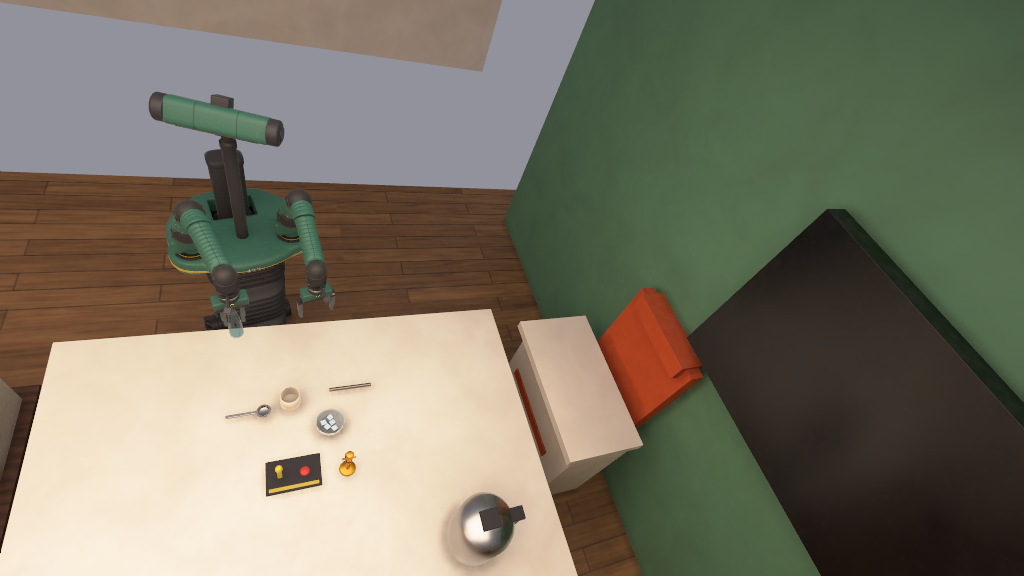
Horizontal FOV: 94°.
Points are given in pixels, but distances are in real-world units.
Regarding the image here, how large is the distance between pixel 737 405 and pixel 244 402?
207.7 centimetres

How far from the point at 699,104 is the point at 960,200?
1.137 meters

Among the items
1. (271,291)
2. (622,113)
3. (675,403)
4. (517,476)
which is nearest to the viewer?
(517,476)

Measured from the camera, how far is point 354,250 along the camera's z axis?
11.944 feet

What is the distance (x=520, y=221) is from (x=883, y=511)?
3041 mm

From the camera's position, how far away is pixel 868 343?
156.8 centimetres

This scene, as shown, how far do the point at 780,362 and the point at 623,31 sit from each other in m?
1.995

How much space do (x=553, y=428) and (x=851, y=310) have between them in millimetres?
1473

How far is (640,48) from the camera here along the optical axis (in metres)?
2.620

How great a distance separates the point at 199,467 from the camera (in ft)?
6.003

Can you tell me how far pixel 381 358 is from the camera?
233.5 cm

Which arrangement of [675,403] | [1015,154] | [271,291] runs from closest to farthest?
[1015,154], [271,291], [675,403]

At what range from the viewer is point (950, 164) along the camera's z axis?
56.33 inches

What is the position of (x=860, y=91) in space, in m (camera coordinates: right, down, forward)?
(1.186, -0.668, 1.641)

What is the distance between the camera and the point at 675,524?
8.429ft

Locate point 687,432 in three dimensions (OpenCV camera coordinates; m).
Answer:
(0.893, 0.735, 2.454)

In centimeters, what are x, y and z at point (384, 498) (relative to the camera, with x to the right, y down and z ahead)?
(-51.9, 85.6, 196.3)

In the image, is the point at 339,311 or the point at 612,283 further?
the point at 339,311

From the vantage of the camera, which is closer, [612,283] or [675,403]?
[675,403]

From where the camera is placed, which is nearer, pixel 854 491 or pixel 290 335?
pixel 854 491

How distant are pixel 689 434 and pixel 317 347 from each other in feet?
6.164

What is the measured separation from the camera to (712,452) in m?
2.313

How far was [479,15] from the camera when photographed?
5.340m
